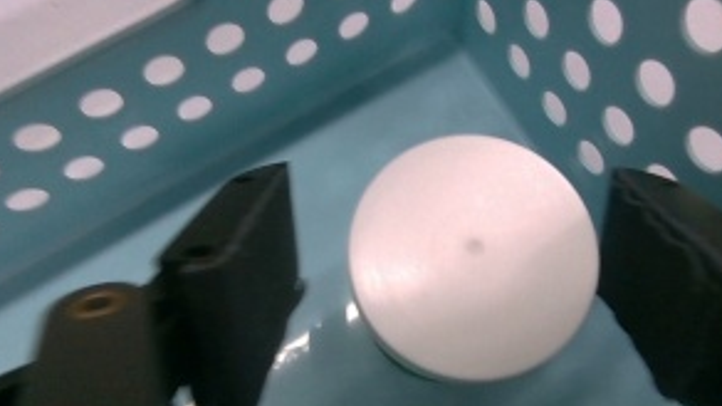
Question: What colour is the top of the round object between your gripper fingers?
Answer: It is white, with a slight pinkish tint in this light.

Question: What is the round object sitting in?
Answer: A blue-teal bin with perforated sides

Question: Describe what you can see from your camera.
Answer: I see a round object with a flat, pale top resting on the smooth floor of a bluish bin. The bin's walls have rows of oval-looking holes, and my dark gripper fingers are on either side of the object.

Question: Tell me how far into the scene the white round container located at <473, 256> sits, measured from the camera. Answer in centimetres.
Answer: 8.4

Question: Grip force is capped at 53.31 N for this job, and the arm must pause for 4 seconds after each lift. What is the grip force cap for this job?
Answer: The grip force is capped at 53.31 N.

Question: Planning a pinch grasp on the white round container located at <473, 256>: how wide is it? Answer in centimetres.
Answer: 3.9

